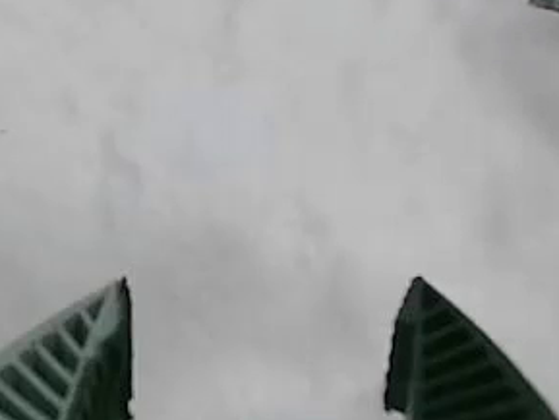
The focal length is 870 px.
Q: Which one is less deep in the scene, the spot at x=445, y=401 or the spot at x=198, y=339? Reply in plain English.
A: The spot at x=445, y=401 sits closer.
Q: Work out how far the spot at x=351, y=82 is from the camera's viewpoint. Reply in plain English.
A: It's about 6 inches away.
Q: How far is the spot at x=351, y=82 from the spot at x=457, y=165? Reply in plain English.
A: Close to 1 inch.
